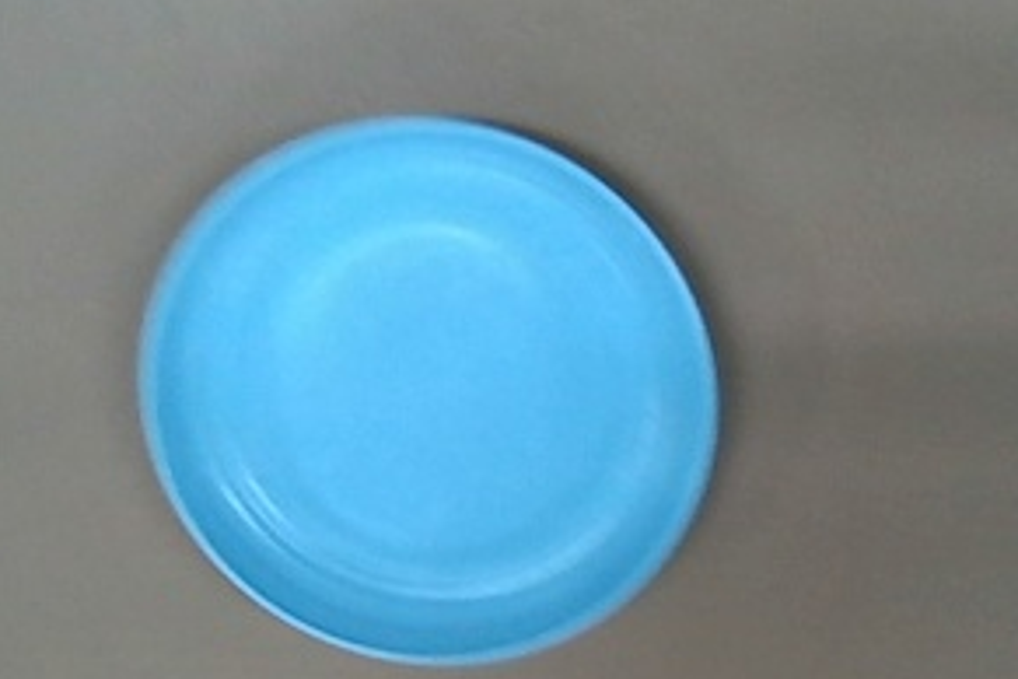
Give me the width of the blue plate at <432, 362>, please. It's about 20.0cm across.
